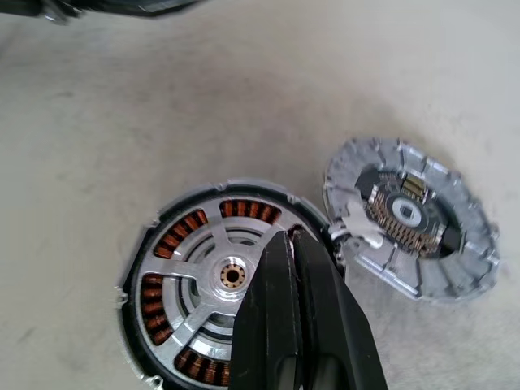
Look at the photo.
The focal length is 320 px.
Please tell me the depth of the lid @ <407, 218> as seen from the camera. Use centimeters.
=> 15.5 centimeters.
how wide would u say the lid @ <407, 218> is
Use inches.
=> 3.5 inches.
